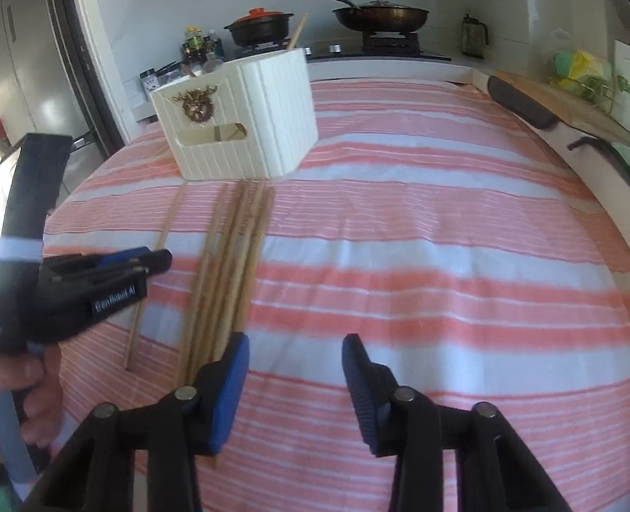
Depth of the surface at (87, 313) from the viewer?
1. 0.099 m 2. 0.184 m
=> 1. 0.099 m
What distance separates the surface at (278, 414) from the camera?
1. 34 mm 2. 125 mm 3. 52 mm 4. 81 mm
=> 2. 125 mm
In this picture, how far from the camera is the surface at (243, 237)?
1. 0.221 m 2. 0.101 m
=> 1. 0.221 m
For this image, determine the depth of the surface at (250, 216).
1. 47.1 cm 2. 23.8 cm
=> 2. 23.8 cm
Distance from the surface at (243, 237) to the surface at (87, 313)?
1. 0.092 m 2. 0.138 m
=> 2. 0.138 m
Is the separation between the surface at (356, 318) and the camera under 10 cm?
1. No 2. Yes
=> 1. No
